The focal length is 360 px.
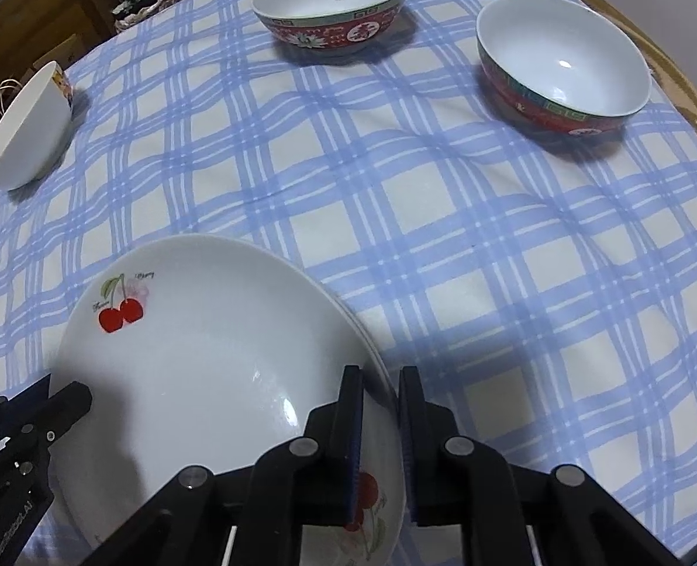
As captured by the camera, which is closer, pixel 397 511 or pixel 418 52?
pixel 397 511

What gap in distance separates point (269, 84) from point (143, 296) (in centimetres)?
15.5

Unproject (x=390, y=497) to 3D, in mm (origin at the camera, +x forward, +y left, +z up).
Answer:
(115, -14, -79)

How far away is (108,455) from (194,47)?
32.0cm

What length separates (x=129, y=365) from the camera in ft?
0.536

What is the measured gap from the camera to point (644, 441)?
4.95 inches

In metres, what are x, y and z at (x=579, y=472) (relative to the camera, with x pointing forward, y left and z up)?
(0.060, -0.050, -0.043)

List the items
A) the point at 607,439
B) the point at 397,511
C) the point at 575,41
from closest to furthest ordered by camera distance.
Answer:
the point at 397,511 < the point at 607,439 < the point at 575,41

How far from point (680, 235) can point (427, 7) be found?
0.855 ft

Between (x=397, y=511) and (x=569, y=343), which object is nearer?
(x=397, y=511)

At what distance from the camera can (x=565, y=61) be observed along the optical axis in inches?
7.02

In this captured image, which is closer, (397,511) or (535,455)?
(397,511)

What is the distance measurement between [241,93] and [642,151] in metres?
0.283

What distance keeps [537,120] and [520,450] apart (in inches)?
6.90

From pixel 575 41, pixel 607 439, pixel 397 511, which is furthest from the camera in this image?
pixel 575 41

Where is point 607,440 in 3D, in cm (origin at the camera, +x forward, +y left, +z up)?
(13.2, -12.7, -7.9)

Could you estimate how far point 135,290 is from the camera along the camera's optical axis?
159 millimetres

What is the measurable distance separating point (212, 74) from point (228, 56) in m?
0.029

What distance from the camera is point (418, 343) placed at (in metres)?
0.162

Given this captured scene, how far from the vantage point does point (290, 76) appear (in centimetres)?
21.2

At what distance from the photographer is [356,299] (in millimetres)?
170

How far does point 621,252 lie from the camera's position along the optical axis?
156 mm

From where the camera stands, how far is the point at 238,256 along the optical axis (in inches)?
5.79
